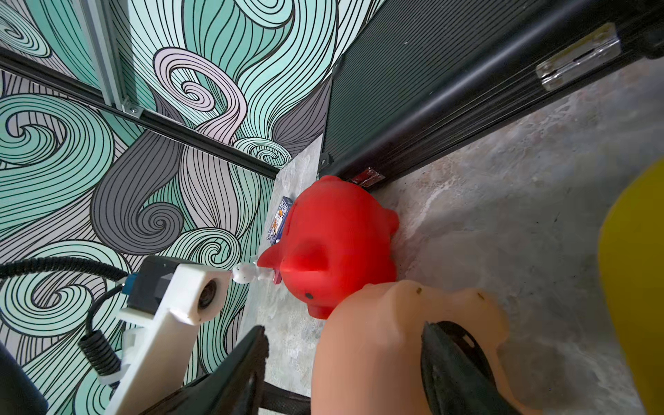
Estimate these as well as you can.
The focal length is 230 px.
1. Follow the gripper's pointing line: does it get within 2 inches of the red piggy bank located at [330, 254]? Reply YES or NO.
YES
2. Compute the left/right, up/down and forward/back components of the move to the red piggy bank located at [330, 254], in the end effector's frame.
left: 0.3 inches, down: 1.0 inches, forward: 3.2 inches
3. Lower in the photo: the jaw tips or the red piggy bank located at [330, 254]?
the jaw tips
